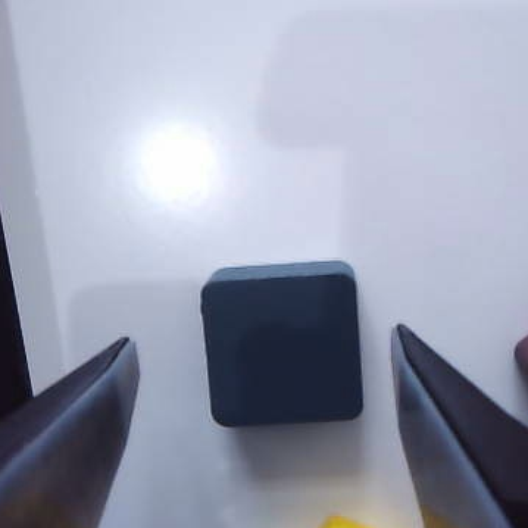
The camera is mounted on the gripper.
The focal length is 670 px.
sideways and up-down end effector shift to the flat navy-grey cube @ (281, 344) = Right by 4 millimetres / up by 2 millimetres.
